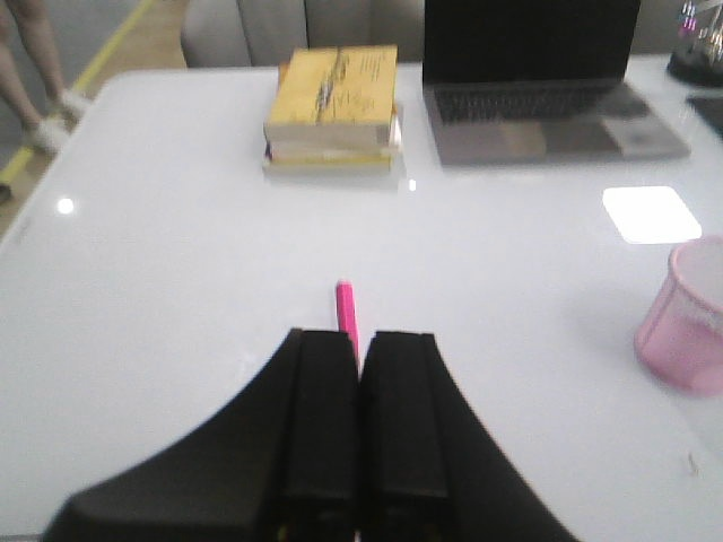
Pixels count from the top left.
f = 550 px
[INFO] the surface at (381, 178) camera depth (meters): 0.648
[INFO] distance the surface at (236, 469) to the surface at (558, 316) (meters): 0.463
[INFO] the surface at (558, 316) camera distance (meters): 0.492
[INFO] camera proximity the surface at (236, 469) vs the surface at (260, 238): surface at (236, 469)
